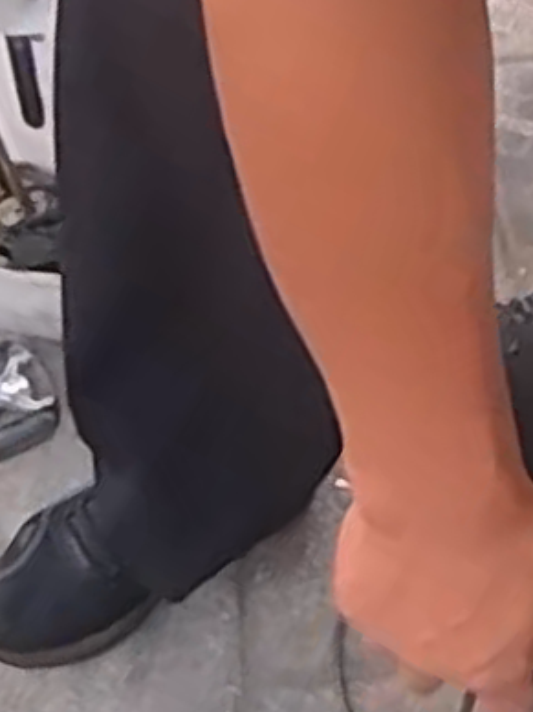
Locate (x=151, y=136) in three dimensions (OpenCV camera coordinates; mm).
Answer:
(-55, -104, 583)

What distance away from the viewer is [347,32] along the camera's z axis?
32.5cm

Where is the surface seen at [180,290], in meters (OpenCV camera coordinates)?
(-0.047, -0.036, 0.675)

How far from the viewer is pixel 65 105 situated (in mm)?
586

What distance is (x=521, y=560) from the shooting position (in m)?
0.470

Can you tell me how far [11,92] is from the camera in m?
0.998

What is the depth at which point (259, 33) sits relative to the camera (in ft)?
1.063

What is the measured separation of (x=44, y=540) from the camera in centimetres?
85.0

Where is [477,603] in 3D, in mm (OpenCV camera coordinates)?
(84, 99, 477)

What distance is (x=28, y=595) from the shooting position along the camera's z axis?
2.694ft

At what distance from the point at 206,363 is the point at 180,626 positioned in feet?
0.792

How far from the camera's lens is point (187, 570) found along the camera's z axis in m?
0.773

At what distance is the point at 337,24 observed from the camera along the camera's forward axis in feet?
1.060

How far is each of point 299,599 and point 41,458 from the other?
0.791ft

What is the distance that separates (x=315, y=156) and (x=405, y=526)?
0.159 metres

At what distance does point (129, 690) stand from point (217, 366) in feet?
0.867
